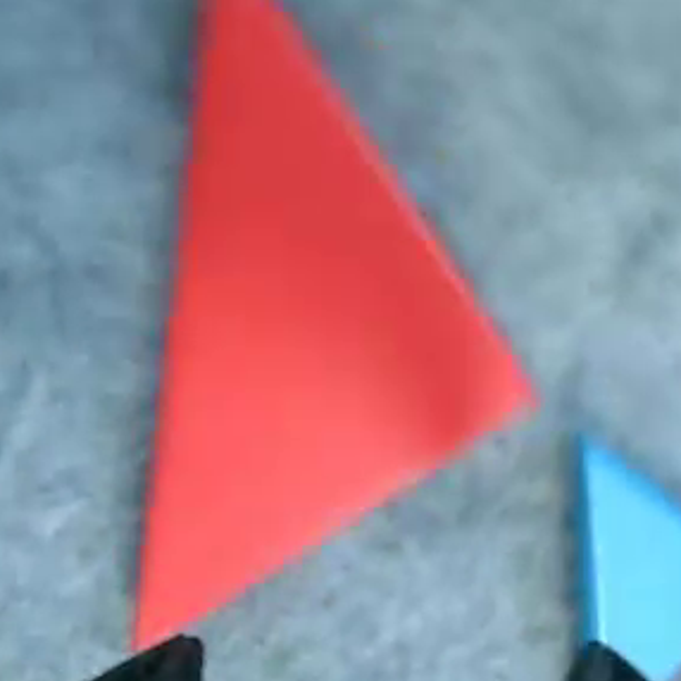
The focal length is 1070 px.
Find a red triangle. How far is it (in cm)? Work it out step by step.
Location: (336, 363)
Endpoints: (177, 290), (492, 324)
Apparent size = √((492 − 177)² + (324 − 290)²) = 317 px
Physical size ≈ 4.2 cm
Depth = focal length × physical size ÷ apparent size = 1070 × 4.2 ÷ 317 = 14.2 cm
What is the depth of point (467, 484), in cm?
15.8
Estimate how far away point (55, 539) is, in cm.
16.1
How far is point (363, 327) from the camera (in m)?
0.14
